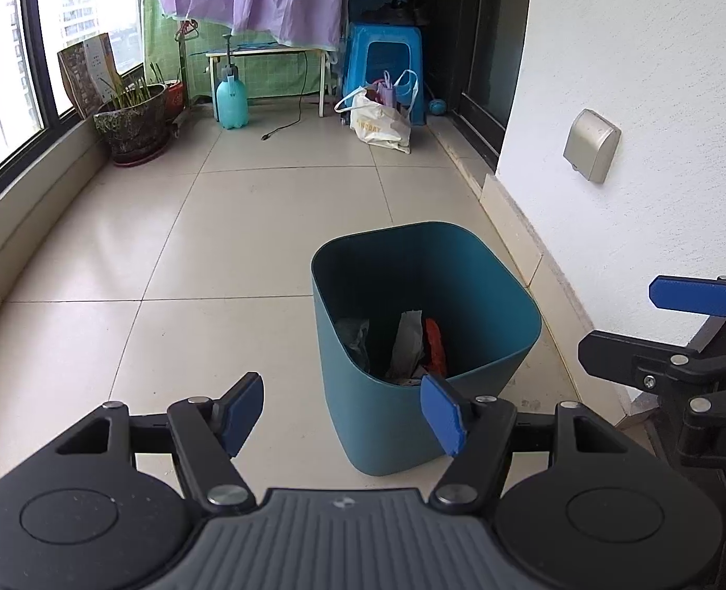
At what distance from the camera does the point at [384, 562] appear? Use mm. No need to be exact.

46 millimetres

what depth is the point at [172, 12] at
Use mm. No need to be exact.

1026 millimetres

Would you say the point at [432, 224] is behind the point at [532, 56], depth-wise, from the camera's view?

no

